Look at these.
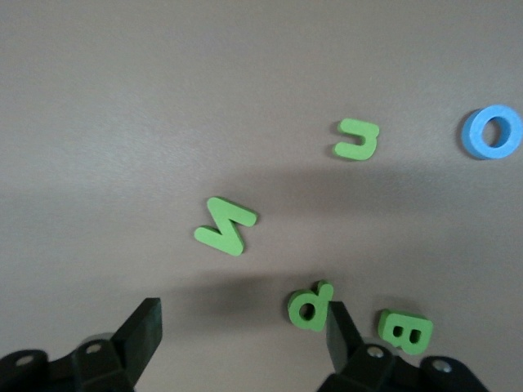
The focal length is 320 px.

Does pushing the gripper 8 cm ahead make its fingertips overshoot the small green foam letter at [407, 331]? Yes
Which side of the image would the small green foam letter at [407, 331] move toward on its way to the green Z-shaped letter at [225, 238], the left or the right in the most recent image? Left
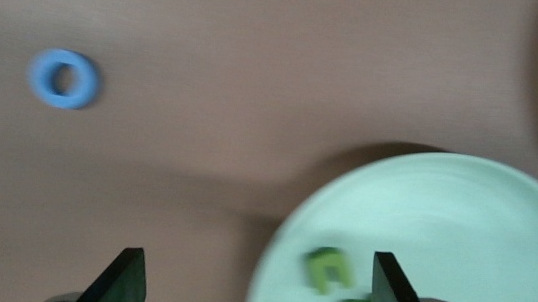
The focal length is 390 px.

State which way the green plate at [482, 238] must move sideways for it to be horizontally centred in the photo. Left
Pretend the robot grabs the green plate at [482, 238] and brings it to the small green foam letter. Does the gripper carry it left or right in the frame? Left
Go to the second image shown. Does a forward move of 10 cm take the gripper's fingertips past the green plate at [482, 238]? Yes
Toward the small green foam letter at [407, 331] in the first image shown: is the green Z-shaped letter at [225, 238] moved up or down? Down
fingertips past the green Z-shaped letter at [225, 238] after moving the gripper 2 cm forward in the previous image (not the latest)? No
